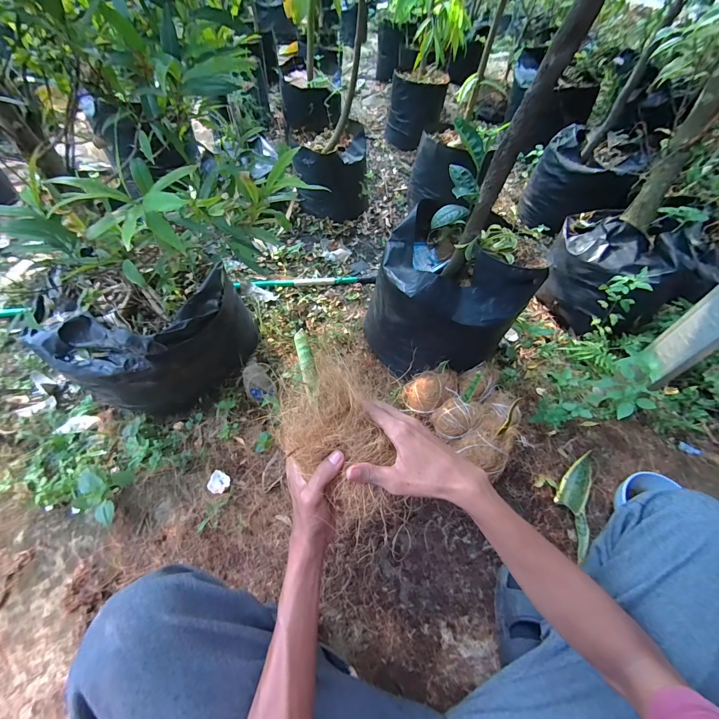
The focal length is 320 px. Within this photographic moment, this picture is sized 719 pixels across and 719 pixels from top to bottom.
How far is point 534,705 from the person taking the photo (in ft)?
1.127

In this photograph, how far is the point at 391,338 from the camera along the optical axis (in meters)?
0.763

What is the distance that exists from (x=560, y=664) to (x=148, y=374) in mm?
734

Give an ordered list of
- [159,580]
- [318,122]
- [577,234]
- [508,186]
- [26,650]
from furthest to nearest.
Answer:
[508,186] → [318,122] → [577,234] → [26,650] → [159,580]

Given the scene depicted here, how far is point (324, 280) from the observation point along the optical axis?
3.429ft

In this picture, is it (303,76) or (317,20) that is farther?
(317,20)

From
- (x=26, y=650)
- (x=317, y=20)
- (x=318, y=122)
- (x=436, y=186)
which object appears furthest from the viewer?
(x=317, y=20)

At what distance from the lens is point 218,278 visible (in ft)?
2.321

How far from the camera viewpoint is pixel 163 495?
64.7cm

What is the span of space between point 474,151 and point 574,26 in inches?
8.92

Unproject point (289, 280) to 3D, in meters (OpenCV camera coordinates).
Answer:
(-0.224, -0.253, 1.039)

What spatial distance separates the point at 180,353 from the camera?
0.613 metres

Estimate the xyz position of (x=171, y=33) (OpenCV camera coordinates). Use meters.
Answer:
(-0.190, -0.330, 0.328)

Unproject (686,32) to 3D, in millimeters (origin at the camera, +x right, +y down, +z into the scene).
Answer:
(668, -668, 662)

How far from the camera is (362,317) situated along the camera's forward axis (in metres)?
0.958

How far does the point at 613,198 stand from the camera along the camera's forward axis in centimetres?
99.7

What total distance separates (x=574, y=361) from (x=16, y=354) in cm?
147.1

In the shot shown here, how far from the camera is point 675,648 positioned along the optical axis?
1.029 ft

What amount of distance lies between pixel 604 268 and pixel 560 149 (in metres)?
0.617

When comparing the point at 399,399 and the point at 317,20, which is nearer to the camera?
the point at 399,399

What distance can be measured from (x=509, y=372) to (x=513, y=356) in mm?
54

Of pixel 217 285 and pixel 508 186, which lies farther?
pixel 508 186

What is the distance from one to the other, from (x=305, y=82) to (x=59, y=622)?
1.925 metres
